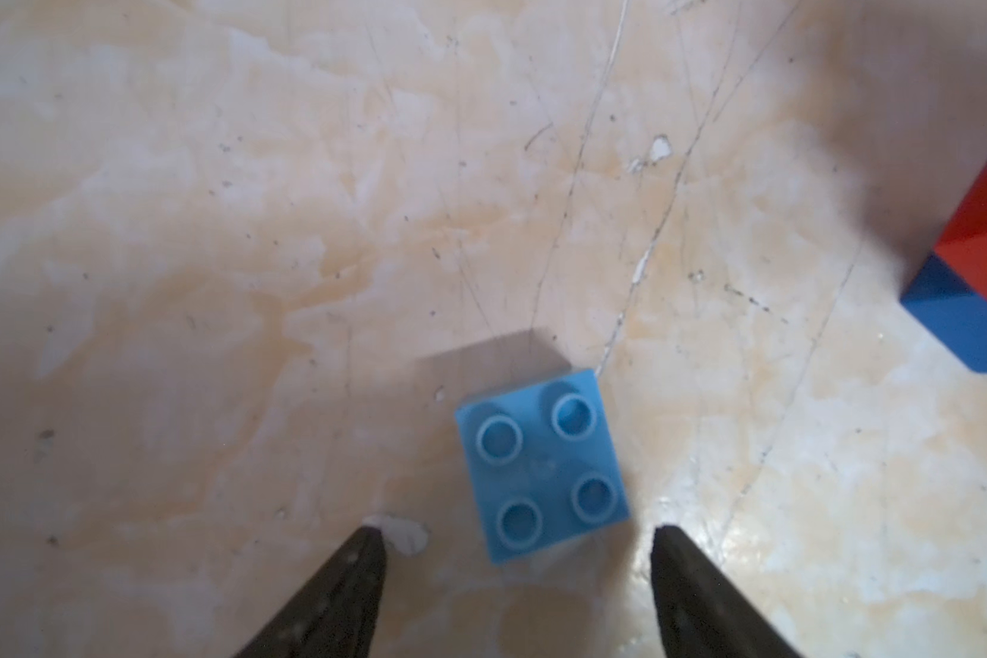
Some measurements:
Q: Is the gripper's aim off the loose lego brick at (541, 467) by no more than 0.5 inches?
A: No.
